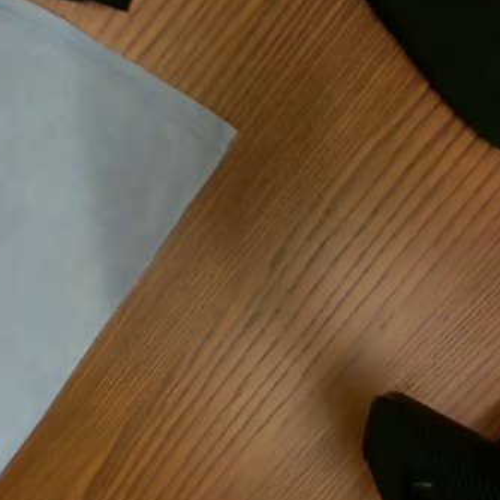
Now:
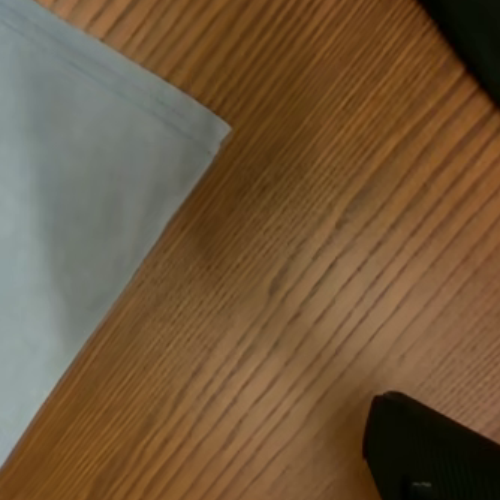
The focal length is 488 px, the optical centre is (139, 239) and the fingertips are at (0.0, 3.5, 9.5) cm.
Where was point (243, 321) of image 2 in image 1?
[248, 291]
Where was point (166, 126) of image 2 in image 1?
[185, 130]
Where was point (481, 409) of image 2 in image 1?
[454, 371]
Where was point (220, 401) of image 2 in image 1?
[229, 361]
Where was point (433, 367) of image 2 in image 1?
[410, 334]
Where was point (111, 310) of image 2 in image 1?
[139, 281]
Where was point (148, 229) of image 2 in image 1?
[169, 215]
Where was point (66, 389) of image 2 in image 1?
[100, 348]
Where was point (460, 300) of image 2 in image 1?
[432, 276]
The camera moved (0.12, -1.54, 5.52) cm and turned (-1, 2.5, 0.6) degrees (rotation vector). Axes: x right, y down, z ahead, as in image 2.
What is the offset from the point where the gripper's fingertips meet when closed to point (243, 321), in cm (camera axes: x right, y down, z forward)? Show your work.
Match in image 1: (248, 291)
Lens distortion: small
With the camera's turn undone = (248, 291) rotated by (1, -2.5, -0.6) degrees = (226, 281)
Parallax in y = 281 - 321 = -40 px
Pixels from centre = 281 - 239 = 42 px
Depth = (focal length * move down - pixels from centre * move ahead) / parallax = (488 * (-1.54) - 42 * 5.52) / (-40) = (-751.52 - 231.84) / (-40) = -983.36 / (-40) = 24.6 cm
Right of the camera = (x - centre x) * depth / focal length = (243 - 139) * 24.6 / 488 = 5.2 cm
Down from the camera = (y - centre y) * depth / focal length = (321 - 239) * 24.6 / 488 = 4.1 cm
From the fingertips = (right, down, depth) - fingertips = (5.2, 4.1, 24.6) - (0.0, 3.5, 9.5) = (5.2, 0.6, 15.1) cm
Would the fingertips close on that exact spot? no
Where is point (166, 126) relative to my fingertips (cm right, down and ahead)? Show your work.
Match in image 1: (185, 130)
Lens distortion: small
With the camera's turn undone = (185, 130) rotated by (1, -2.5, -0.6) degrees = (163, 121)
Parallax in y = 121 - 126 = -5 px, too small to triangulate
Depth by eye ≈ 21.8 cm
Right of the camera = (x - centre x) * depth / focal length = (166 - 139) * 21.8 / 488 = 1.2 cm
Down from the camera = (y - centre y) * depth / focal length = (126 - 239) * 21.8 / 488 = -5.0 cm
From the fingertips = (right, down, depth) - fingertips = (1.2, -5.0, 21.8) - (0.0, 3.5, 9.5) = (1.2, -8.5, 12.3) cm
Would the fingertips close on that exact spot? no
